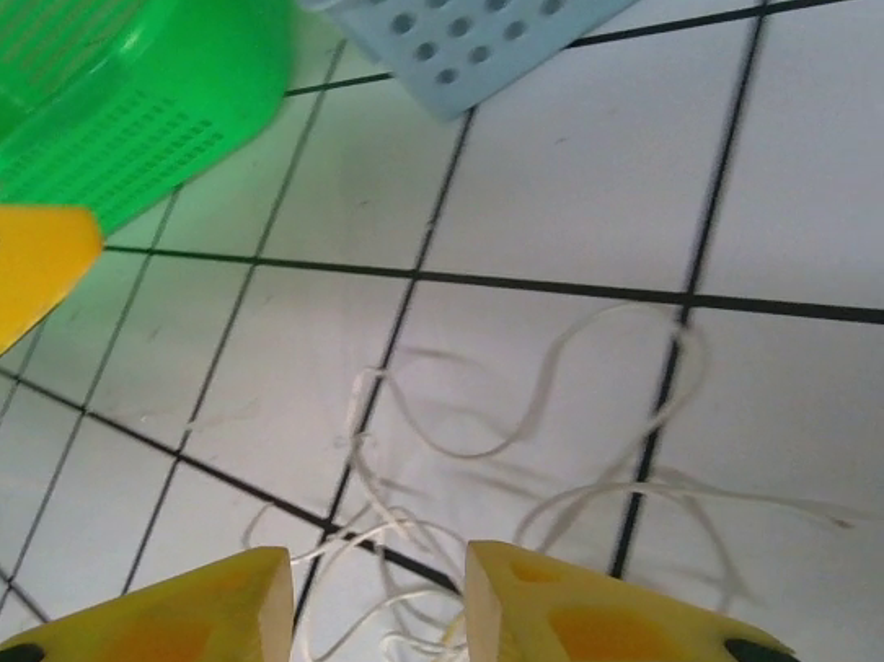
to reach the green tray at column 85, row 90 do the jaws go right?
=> no
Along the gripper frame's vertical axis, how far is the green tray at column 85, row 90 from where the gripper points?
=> 4.6 cm up
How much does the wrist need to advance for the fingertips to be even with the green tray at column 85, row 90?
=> around 22.5 cm
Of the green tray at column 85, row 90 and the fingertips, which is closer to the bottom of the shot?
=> the fingertips
